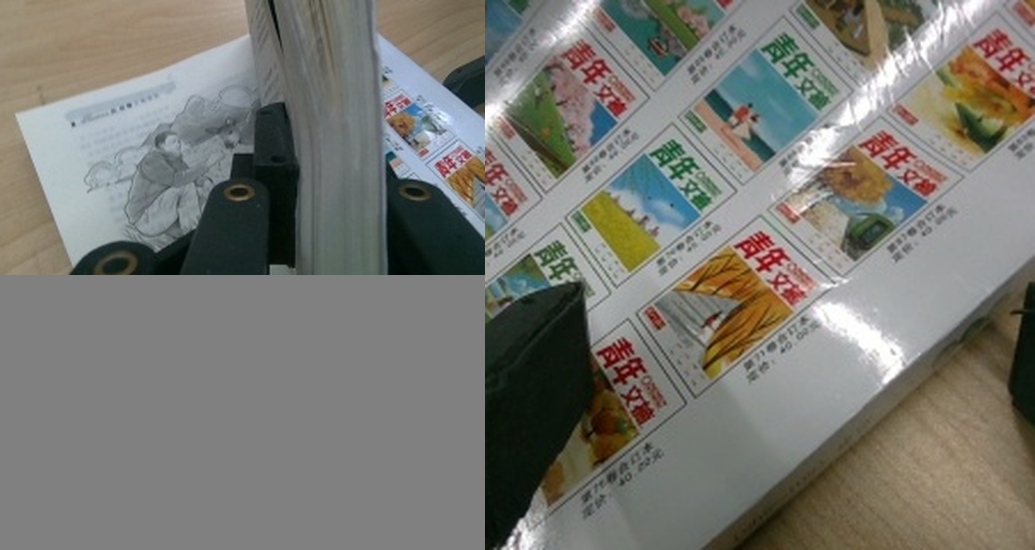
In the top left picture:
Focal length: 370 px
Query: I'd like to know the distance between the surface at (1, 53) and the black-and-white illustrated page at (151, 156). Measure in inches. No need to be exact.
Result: My estimate is 5 in.
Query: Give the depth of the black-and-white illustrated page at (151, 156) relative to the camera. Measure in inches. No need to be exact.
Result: The depth is 7 in.
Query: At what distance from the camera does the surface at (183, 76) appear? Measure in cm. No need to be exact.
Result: 19 cm, roughly.
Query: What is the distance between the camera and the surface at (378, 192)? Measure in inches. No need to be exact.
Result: Depth: 3 in.
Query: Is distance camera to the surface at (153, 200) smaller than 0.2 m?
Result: Yes.
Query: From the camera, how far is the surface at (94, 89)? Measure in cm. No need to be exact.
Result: Roughly 20 cm.
